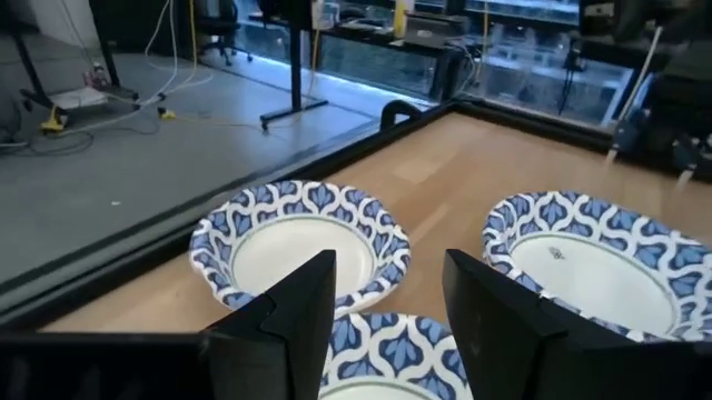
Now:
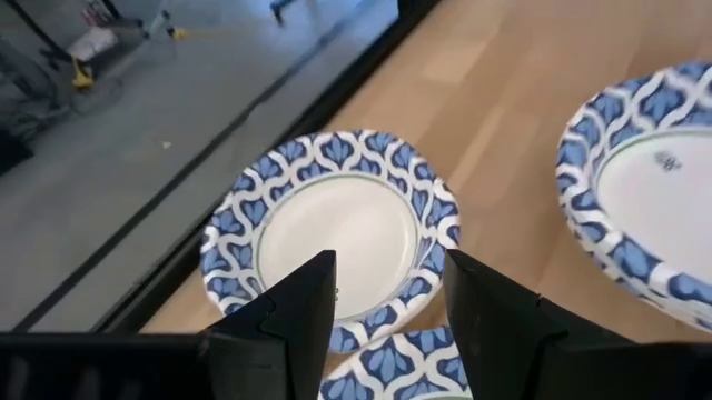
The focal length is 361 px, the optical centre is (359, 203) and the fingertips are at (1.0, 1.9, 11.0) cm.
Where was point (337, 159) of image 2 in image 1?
[319, 203]
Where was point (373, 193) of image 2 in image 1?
[342, 235]
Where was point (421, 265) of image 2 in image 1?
[378, 276]
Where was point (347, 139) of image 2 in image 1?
[332, 189]
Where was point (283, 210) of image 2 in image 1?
[262, 232]
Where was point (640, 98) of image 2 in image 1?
[540, 205]
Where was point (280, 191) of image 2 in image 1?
[266, 216]
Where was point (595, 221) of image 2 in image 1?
[506, 261]
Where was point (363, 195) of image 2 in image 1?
[333, 235]
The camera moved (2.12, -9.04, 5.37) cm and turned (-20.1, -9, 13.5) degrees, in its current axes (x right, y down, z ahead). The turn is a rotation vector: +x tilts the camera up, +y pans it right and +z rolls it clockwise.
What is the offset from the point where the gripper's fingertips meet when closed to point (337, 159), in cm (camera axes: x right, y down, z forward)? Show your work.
Same point in image 1: (319, 203)
Lens distortion: small
Without the rotation = (319, 203) rotated by (20.1, 9, -13.5) degrees = (361, 76)
Shift in y = 76 - 159 = -83 px
Pixels from centre = 76 - 203 = -127 px
Depth = (focal length · move down - pixels from centre · move ahead) / shift = (361 · (-9.04) - (-127) · 5.37) / (-83) = (-3263.44 - (-681.99)) / (-83) = -2581.45 / (-83) = 31.1 cm
Right of the camera = (x - centre x) · depth / focal length = (337 - 359) · 31.1 / 361 = -1.9 cm
Down from the camera = (y - centre y) · depth / focal length = (159 - 203) · 31.1 / 361 = -3.8 cm
From the fingertips = (right, down, depth) - fingertips = (-1.9, -3.8, 31.1) - (1.0, 1.9, 11.0) = (-2.9, -5.7, 20.1) cm
If I closed now, would that point be between the fingertips? no
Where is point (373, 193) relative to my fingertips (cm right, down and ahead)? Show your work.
Same point in image 1: (342, 235)
Lens distortion: small
Without the rotation = (342, 235) rotated by (20.1, 9, -13.5) degrees = (392, 103)
Shift in y = 103 - 193 = -90 px
Pixels from centre = 103 - 203 = -100 px
Depth = (focal length · move down - pixels from centre · move ahead) / shift = (361 · (-9.04) - (-100) · 5.37) / (-90) = (-3263.44 - (-537)) / (-90) = -2726.44 / (-90) = 30.3 cm
Right of the camera = (x - centre x) · depth / focal length = (373 - 359) · 30.3 / 361 = 1.2 cm
Down from the camera = (y - centre y) · depth / focal length = (193 - 203) · 30.3 / 361 = -0.8 cm
From the fingertips = (right, down, depth) - fingertips = (1.2, -0.8, 30.3) - (1.0, 1.9, 11.0) = (0.2, -2.7, 19.3) cm
If I closed now, would that point be between the fingertips? no
